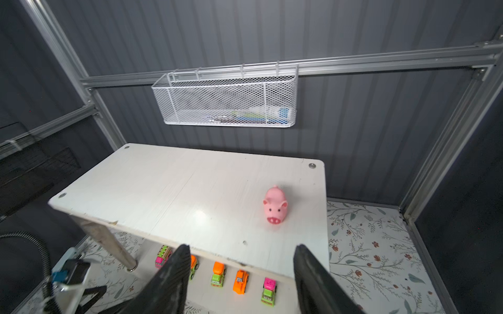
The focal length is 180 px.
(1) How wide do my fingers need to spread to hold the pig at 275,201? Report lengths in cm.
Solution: 3.2
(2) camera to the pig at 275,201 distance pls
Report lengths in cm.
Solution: 23.5
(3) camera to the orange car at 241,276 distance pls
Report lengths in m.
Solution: 0.425
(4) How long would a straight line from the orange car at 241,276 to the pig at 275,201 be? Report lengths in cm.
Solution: 29.4
